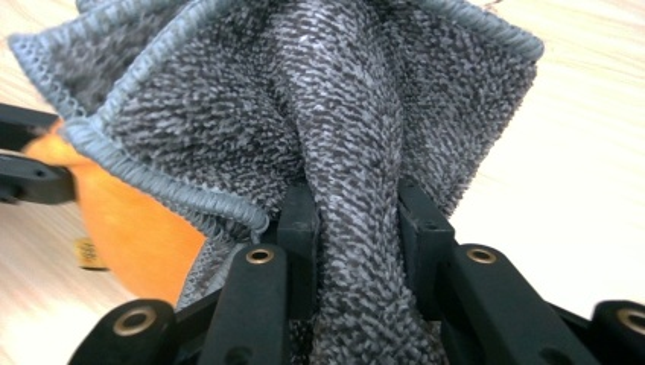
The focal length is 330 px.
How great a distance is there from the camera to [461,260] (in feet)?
0.220

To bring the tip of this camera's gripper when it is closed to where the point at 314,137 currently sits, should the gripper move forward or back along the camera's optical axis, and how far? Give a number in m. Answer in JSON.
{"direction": "back", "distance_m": 0.028}

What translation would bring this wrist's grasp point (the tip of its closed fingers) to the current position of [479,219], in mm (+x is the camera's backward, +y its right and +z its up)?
(-73, 80, -15)

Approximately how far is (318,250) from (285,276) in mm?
16

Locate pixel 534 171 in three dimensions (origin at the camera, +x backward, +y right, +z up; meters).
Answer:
(-0.197, 0.128, 0.007)

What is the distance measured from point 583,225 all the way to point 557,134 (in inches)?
2.42

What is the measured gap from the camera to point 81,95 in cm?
7.4

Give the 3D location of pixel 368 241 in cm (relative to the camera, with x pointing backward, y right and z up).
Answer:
(-7.4, 1.1, -1.3)

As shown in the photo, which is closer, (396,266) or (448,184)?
(396,266)

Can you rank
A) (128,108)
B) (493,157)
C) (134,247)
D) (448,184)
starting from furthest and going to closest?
(493,157), (134,247), (448,184), (128,108)

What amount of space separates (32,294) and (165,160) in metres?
0.180

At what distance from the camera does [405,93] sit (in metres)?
0.095

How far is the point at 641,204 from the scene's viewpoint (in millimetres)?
184

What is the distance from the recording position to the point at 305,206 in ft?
0.270

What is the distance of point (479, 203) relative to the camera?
190 mm

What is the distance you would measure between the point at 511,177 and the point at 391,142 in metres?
0.148

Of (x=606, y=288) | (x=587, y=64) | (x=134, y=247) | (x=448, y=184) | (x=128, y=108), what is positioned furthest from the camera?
(x=587, y=64)

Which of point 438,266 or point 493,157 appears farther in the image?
point 493,157

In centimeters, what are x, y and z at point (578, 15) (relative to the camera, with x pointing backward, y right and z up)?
(-25.7, 20.1, 13.0)

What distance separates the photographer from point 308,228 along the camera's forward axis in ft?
0.239

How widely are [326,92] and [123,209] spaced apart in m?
0.089

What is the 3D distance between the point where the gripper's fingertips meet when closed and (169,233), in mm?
64

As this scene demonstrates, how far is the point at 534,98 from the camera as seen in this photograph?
0.732ft

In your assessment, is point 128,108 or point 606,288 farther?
point 606,288

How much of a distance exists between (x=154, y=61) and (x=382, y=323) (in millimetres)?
73

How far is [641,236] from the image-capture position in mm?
175

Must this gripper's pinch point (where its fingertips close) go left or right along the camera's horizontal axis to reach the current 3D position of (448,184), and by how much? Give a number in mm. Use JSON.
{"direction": "right", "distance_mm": 29}
